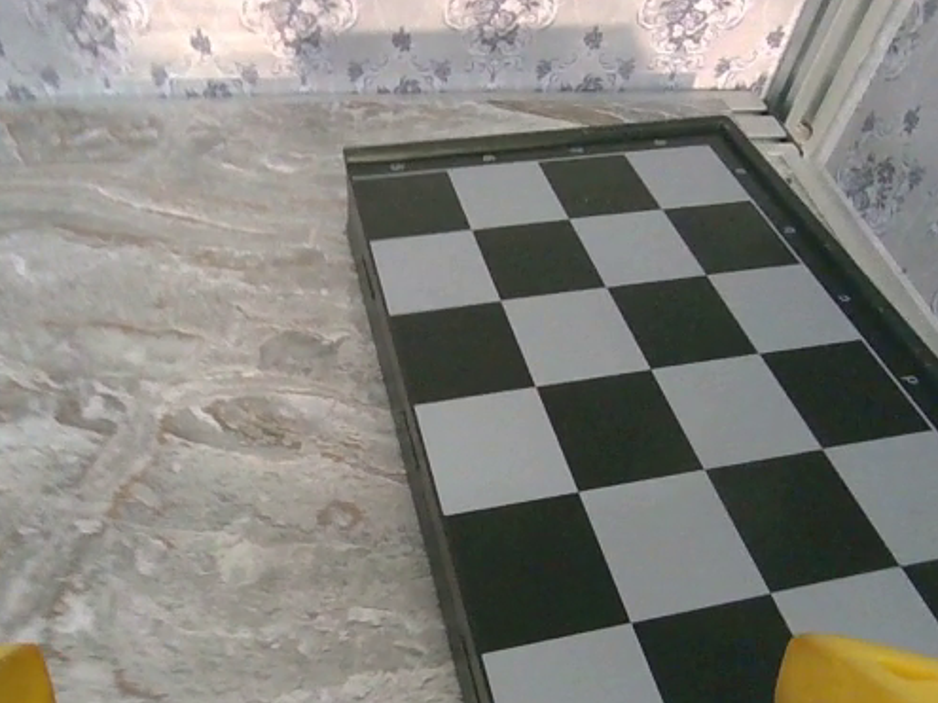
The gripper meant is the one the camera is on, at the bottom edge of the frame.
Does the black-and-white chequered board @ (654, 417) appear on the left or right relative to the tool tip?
right

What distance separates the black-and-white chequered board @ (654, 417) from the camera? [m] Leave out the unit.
0.231

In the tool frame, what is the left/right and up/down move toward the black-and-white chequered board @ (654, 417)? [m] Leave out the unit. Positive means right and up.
[0.076, -0.032]

